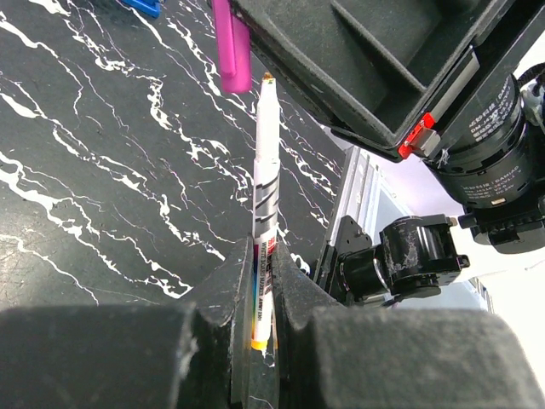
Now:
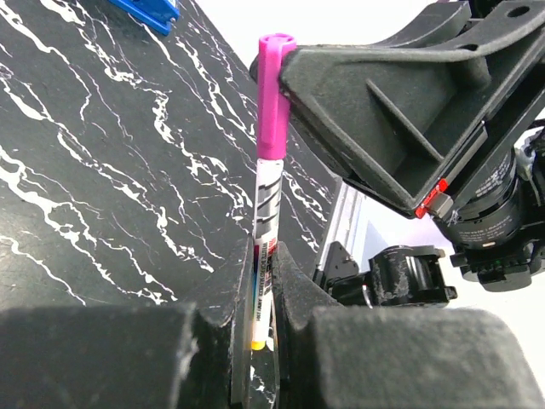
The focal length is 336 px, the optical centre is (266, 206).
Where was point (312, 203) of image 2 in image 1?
[320, 178]
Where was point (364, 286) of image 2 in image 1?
[374, 260]
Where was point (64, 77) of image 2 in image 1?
[54, 72]
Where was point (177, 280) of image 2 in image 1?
[183, 266]
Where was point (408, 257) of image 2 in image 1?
[418, 228]
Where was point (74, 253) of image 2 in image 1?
[79, 247]
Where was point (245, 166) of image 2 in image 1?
[247, 146]
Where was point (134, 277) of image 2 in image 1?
[140, 266]
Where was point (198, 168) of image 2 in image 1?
[198, 152]
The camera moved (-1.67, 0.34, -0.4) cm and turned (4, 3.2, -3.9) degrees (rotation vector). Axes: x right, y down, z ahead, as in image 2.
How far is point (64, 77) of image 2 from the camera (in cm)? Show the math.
In image 1: (54, 72)
Lens distortion: small
With the camera's turn undone = (54, 72) rotated by (-4, -3.2, 3.9) degrees = (42, 79)
Parallax in x = 42 - 64 = -22 px
Pixels from centre = 42 - 266 = -224 px
Depth = (focal length * move right - pixels from centre * move ahead) / parallax = (336 * (-1.67) - (-224) * (-0.4)) / (-22) = (-561.12 - 89.6) / (-22) = -650.72 / (-22) = 29.6 cm
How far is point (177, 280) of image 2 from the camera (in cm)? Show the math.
In image 1: (183, 266)
Lens distortion: small
With the camera's turn undone = (183, 266) rotated by (-4, -3.2, 3.9) degrees = (157, 285)
Parallax in x = 157 - 177 = -20 px
Pixels from centre = 157 - 266 = -109 px
Depth = (focal length * move right - pixels from centre * move ahead) / parallax = (336 * (-1.67) - (-109) * (-0.4)) / (-20) = (-561.12 - 43.6) / (-20) = -604.72 / (-20) = 30.2 cm
